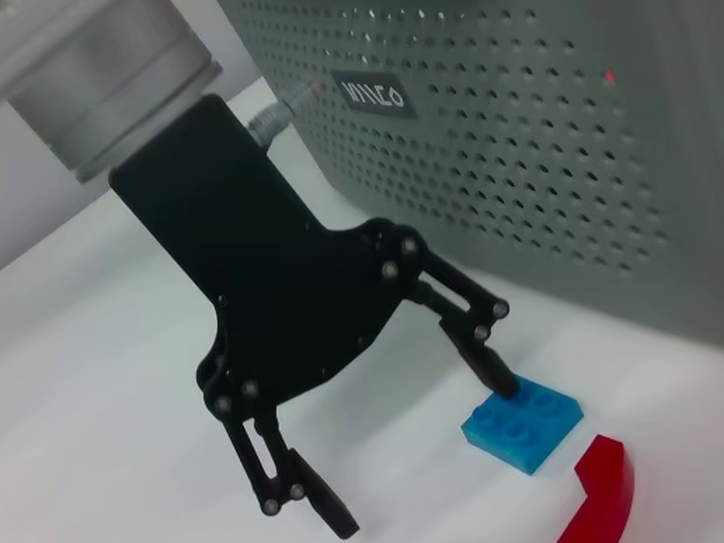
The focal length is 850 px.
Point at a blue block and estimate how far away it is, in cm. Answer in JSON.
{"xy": [522, 418], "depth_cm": 31.2}
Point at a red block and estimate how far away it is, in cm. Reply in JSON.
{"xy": [592, 511], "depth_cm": 26.8}
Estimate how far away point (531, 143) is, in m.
0.290
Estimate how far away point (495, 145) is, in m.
0.306
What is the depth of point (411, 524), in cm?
31.2
